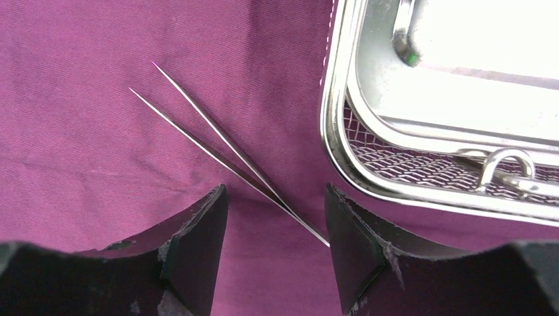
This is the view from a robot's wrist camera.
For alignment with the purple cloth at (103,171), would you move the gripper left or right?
left

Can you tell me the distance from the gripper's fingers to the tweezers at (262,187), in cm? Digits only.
0.8

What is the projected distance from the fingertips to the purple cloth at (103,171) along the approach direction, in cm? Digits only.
0.8

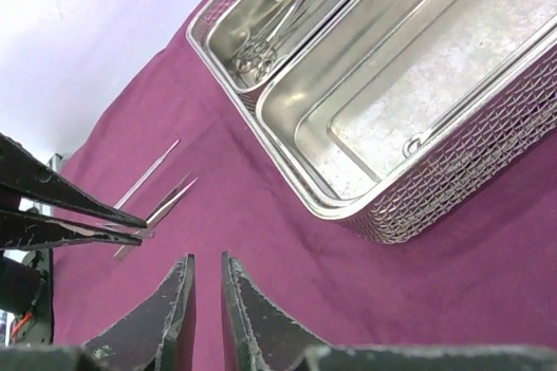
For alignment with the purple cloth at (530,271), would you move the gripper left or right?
right

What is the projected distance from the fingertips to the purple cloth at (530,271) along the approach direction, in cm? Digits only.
4.1

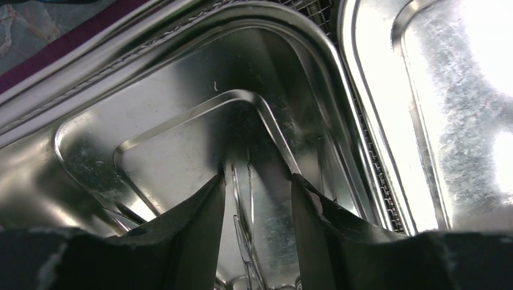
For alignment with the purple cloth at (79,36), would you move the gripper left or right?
left

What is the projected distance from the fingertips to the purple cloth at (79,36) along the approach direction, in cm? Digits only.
4.0

